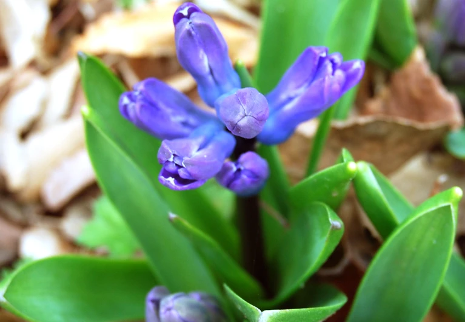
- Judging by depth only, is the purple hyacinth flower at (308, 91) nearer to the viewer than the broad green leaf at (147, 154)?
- Yes.
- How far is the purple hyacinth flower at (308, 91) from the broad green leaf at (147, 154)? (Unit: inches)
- Approximately 2.7 inches.
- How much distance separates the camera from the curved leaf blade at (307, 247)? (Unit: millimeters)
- Approximately 220 millimeters.
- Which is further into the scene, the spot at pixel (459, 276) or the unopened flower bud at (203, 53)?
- The spot at pixel (459, 276).
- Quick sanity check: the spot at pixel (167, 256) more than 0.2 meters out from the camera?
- Yes.
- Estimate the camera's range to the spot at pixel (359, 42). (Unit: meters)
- Approximately 0.255 meters.
